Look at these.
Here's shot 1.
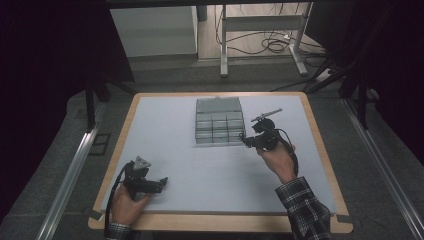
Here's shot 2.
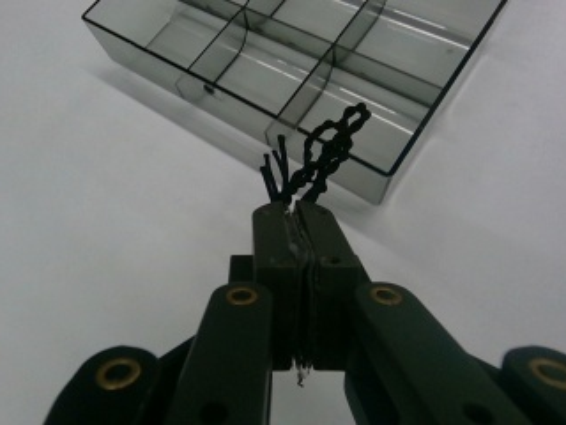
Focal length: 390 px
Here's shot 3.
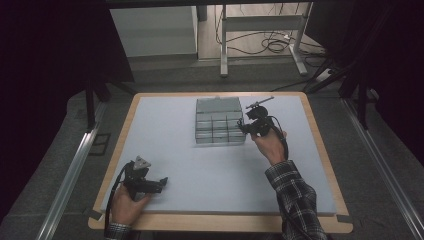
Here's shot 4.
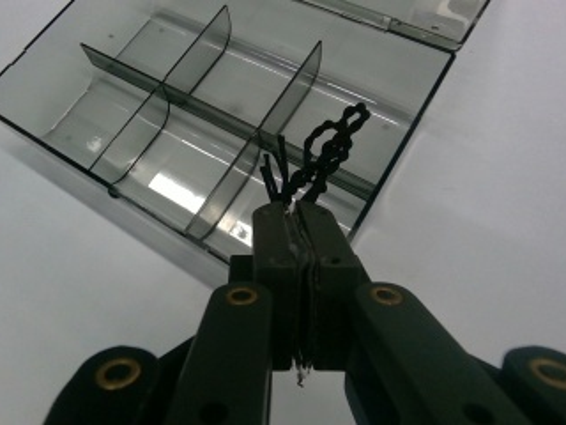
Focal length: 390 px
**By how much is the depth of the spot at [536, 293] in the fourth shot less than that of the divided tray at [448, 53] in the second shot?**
4.5 cm

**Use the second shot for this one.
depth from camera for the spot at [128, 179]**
21.1 cm

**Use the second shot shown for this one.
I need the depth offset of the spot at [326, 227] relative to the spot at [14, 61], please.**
-15.9 cm

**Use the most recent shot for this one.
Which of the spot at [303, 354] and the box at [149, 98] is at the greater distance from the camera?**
the box at [149, 98]

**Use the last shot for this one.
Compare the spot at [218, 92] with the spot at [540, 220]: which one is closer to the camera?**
the spot at [540, 220]

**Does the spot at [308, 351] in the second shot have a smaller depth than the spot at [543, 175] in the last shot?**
yes

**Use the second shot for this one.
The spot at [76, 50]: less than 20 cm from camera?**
no

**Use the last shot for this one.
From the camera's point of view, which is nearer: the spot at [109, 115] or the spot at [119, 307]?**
the spot at [119, 307]

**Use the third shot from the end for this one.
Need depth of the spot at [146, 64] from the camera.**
20.1 cm

